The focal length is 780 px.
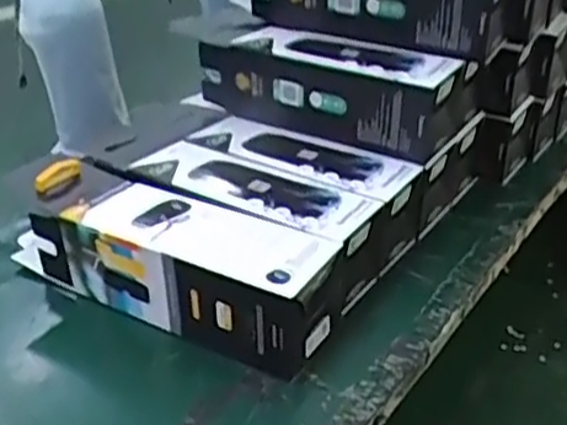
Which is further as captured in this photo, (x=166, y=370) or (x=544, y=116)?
(x=544, y=116)

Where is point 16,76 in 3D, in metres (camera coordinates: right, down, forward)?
(-0.306, -0.156, 0.913)

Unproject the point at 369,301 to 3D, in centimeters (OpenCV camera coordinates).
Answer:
(7.0, 7.2, 63.0)

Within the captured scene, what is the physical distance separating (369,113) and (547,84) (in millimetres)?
286

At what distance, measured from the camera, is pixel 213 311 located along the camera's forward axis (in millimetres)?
556

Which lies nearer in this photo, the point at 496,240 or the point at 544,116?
the point at 496,240

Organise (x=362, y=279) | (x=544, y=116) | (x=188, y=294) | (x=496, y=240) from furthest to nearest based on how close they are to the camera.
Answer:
(x=544, y=116), (x=496, y=240), (x=362, y=279), (x=188, y=294)

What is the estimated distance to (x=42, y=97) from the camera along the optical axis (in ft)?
3.001

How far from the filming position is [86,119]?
0.889 meters

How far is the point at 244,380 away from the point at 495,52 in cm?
43.4

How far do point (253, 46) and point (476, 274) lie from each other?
0.962 feet

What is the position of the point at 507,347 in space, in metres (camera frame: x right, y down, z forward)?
(0.516, 0.311, 1.788)

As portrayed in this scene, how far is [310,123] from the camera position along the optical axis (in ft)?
2.411

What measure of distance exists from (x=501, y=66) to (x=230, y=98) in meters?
0.279

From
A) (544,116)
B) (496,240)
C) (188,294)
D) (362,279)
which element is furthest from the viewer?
(544,116)

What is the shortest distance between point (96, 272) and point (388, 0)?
0.370 meters

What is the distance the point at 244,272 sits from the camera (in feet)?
1.728

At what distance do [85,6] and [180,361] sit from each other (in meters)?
0.452

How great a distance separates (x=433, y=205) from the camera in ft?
2.394

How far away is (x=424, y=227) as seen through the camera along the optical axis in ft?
2.376

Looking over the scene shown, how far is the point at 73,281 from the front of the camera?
635 mm

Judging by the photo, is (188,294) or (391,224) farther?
(391,224)

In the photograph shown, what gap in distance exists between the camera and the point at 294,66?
0.722m
